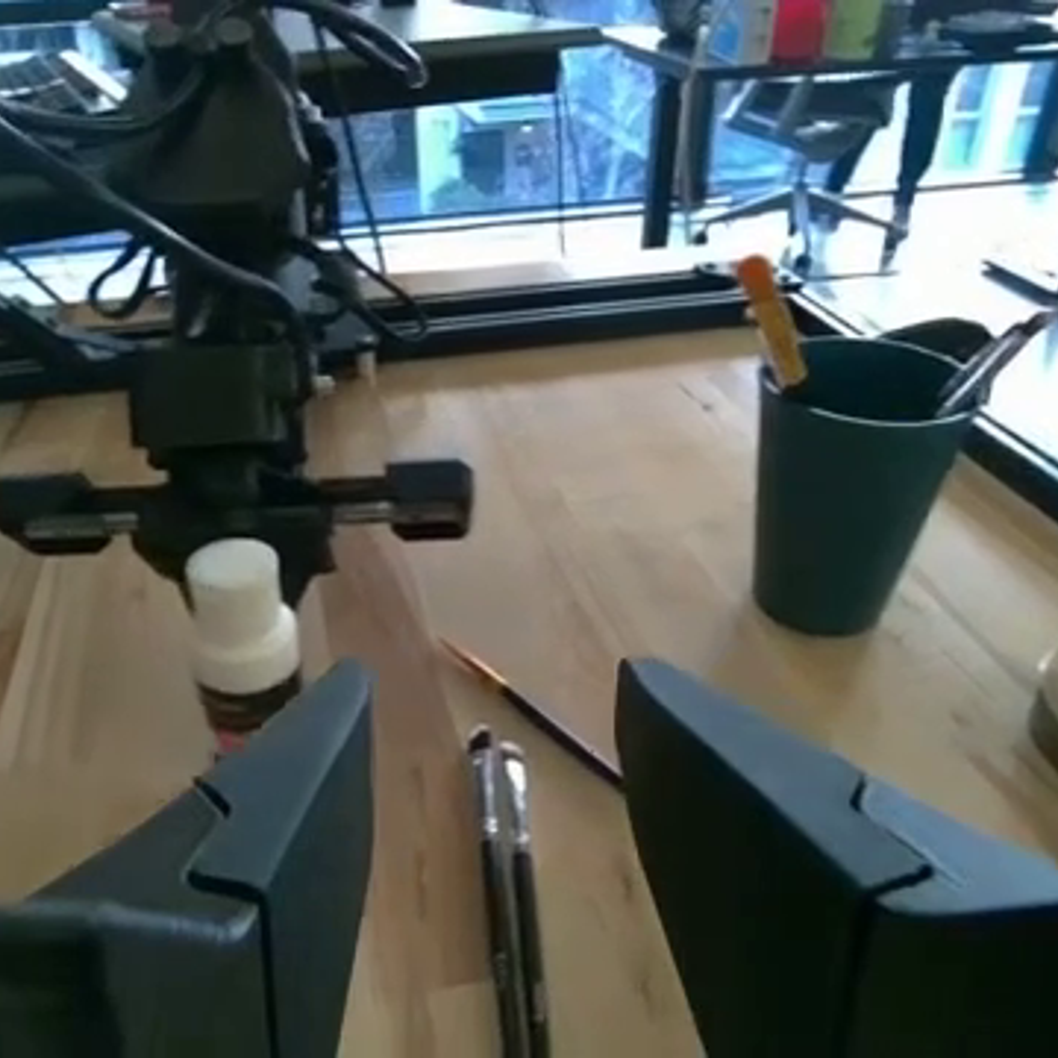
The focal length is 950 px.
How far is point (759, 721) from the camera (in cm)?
8.5
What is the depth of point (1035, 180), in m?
3.66
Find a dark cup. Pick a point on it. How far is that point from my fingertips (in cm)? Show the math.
Where the fingertips would meet: at (515, 691), depth ≈ 10.9 cm
Dark cup: at (856, 454), depth ≈ 34.4 cm
Ahead = object depth − fingertip depth = 34.4 − 10.9 = 23.5 cm
Right of the fingertips ≈ 14.7 cm
Down from the fingertips ≈ -4.6 cm
Distance = √(ahead² + right² + down²) = √(23.5² + 14.7² + (-4.6)²) = 28.1 cm
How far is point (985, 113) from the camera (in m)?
3.53
